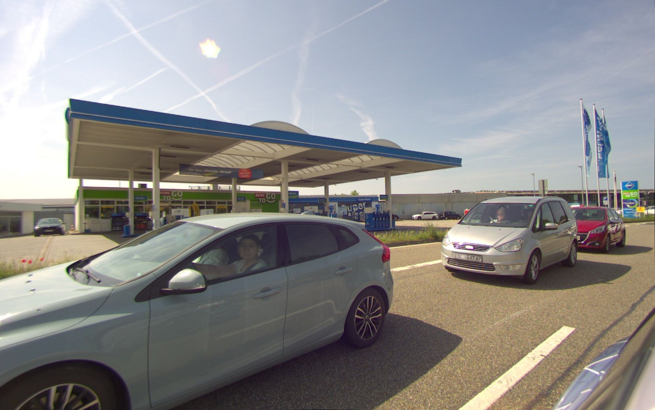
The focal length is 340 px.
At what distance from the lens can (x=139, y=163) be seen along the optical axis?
75.4 feet

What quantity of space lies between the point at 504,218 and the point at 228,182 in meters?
30.8

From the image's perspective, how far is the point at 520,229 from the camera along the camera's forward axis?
6633 mm

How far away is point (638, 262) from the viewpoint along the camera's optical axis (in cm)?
887

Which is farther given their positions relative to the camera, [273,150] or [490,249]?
[273,150]

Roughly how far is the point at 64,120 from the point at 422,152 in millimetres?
20872

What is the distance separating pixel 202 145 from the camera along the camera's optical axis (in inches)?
703

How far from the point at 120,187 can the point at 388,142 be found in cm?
2414

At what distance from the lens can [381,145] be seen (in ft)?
73.0

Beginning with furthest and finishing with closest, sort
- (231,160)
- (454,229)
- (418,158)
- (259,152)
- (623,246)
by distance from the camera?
(231,160)
(418,158)
(259,152)
(623,246)
(454,229)

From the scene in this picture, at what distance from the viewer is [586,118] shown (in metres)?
28.1

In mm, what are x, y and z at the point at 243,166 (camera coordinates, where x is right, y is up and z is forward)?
(-6278, 2589, 26600)

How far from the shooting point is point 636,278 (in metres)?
6.96

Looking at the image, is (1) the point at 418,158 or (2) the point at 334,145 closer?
(2) the point at 334,145

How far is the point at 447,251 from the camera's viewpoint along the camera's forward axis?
7.08 meters

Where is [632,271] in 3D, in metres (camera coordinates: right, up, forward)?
(7.05, -1.53, 7.71)

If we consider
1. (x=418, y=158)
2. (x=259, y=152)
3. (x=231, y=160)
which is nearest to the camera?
(x=259, y=152)

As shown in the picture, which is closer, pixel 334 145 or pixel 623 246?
pixel 623 246

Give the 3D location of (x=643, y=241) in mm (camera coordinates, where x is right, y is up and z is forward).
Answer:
(13367, -1606, 14114)

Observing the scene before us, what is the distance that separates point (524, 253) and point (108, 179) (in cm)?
3400

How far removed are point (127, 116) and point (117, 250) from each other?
39.8 ft

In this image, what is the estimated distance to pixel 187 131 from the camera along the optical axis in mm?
14744

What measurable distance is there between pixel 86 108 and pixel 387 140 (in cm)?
1683
